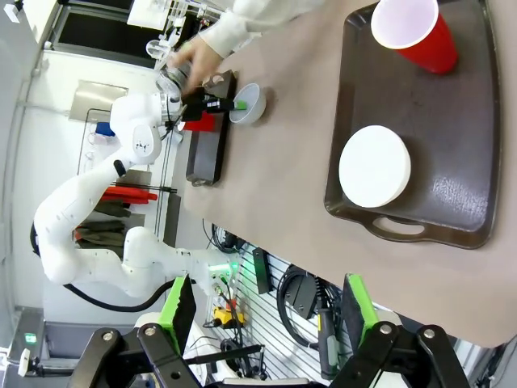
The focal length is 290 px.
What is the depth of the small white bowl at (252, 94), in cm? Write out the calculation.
Actual size ~ 11.0 cm
Edge pixels: (243, 124), (255, 83)
Size in pixels = sqrt((255 - 243)**2 + (124 - 83)**2) = 43 px
Distance from the camera = focal length * actual size / size in pixels = 290 * 11.0 / 43 = 74.2 cm
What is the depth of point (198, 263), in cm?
103.5
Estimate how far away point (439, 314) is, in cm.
31.9
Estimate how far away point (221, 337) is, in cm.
104.3
